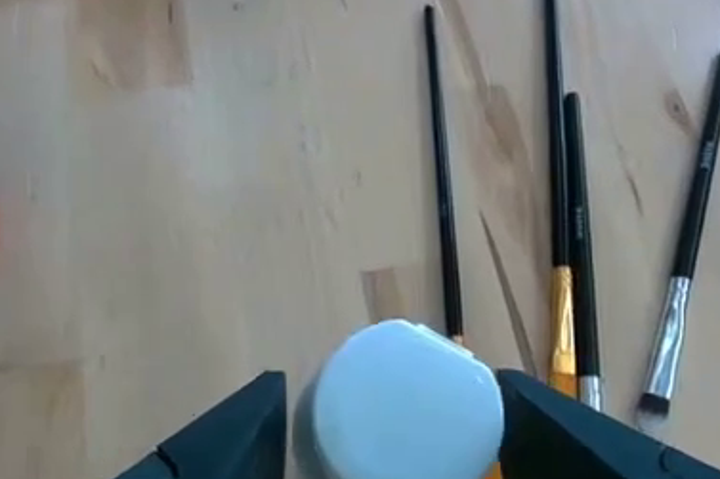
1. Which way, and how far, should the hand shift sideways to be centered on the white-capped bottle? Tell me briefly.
0.1 inches left, approximately.
